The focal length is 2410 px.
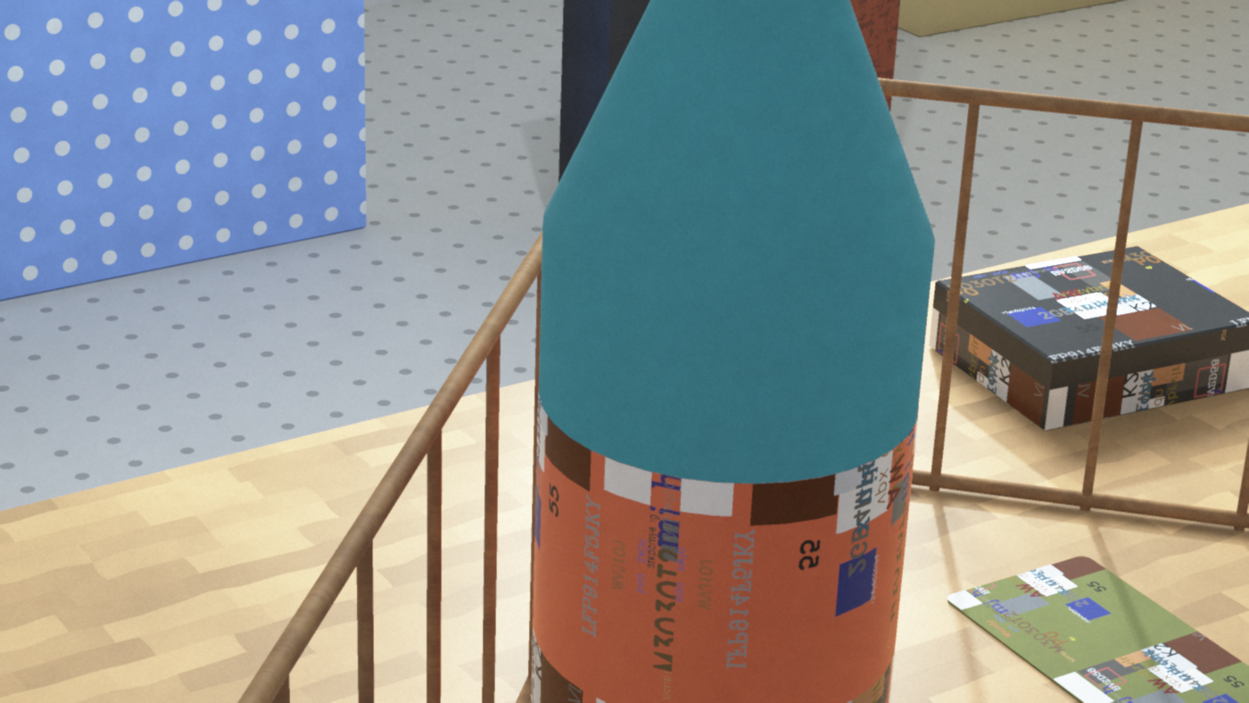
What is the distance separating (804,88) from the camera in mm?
434

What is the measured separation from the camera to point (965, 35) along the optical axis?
12.933ft

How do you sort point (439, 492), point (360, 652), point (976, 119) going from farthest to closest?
1. point (976, 119)
2. point (439, 492)
3. point (360, 652)

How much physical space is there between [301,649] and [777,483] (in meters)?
0.093

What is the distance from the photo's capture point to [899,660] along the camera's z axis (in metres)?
0.674

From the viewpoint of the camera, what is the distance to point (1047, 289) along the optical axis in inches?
33.35

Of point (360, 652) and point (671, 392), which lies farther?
point (360, 652)

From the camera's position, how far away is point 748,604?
46.0 centimetres

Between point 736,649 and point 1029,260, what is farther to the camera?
point 1029,260

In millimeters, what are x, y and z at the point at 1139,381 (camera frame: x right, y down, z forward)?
(174, 10, 815)

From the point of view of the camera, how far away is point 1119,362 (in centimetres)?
80.7

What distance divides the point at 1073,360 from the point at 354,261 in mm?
2267

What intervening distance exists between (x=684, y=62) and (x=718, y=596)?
0.102 meters

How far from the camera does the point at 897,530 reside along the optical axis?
0.477 meters

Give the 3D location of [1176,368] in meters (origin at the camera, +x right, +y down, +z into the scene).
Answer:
(0.188, 0.006, 0.820)

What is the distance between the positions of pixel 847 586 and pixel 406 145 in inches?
116.45

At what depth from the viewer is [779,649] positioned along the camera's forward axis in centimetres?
46.6
